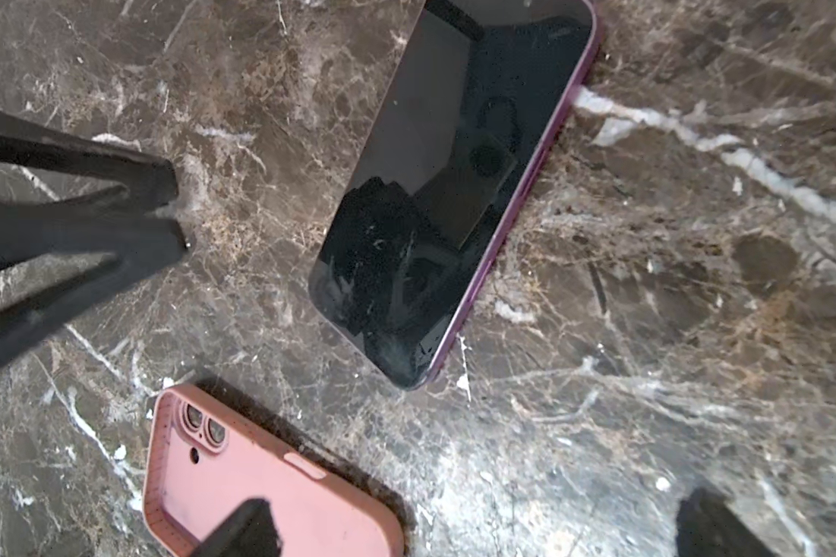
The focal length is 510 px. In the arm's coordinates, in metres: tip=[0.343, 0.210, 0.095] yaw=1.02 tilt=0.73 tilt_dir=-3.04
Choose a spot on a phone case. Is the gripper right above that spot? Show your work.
Phone case: pixel (219, 462)
Spot straight below the gripper: (595, 419)
Gap right in the picture: about -0.186 m
Gap up in the picture: about -0.039 m
Picture right, in the arm's axes = (cos(yaw), sin(yaw)) = (cos(1.02), sin(1.02)) = (0.523, 0.852)
Picture up, in the arm's axes = (-sin(yaw), cos(yaw)) = (-0.852, 0.523)
Move = gap right * picture right + gap up * picture up = -0.186 * (0.523, 0.852) + (-0.039) * (-0.852, 0.523) = (-0.064, -0.179) m
New position = tip + move = (0.343, 0.210) + (-0.064, -0.179) = (0.279, 0.031) m
Length of the move = sqrt((-0.064)^2 + (-0.179)^2) = 0.190 m
Lined up (within 0.02 m)? 0.190 >= 0.02, so no
